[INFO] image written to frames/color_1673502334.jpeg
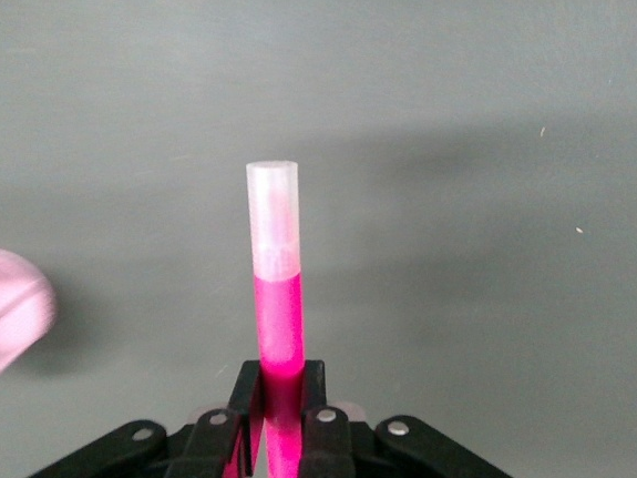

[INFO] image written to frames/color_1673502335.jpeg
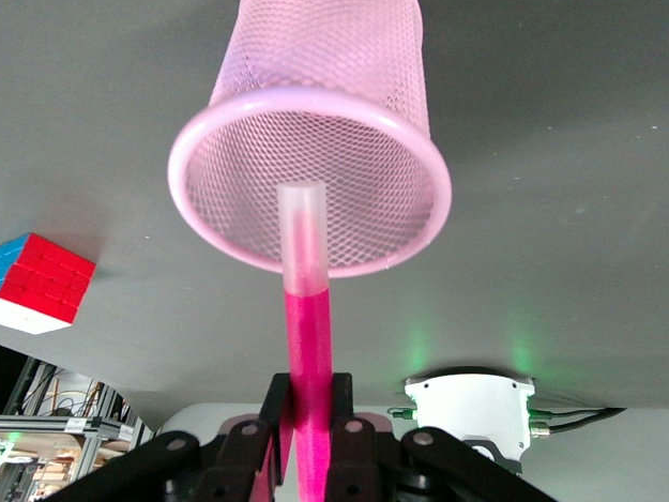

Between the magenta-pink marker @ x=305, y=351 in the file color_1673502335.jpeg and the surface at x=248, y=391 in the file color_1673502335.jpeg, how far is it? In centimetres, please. About 69.2 cm
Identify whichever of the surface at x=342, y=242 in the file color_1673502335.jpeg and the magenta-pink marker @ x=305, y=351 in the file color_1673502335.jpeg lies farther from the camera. The surface at x=342, y=242 in the file color_1673502335.jpeg
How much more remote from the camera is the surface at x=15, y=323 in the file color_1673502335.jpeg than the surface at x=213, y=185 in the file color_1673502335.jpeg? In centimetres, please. About 20.5 cm
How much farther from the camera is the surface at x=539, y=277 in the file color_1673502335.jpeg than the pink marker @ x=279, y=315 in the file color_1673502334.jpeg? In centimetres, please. 21.5 cm
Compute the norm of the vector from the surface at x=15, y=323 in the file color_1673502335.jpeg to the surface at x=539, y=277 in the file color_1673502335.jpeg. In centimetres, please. About 45.2 cm
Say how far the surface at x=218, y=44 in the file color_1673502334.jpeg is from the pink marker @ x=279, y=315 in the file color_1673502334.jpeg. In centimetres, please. About 18.3 cm
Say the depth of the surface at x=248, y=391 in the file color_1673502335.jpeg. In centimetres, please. About 77.2 cm
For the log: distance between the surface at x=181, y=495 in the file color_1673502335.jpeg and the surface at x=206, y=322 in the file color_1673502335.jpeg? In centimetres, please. About 39.6 cm
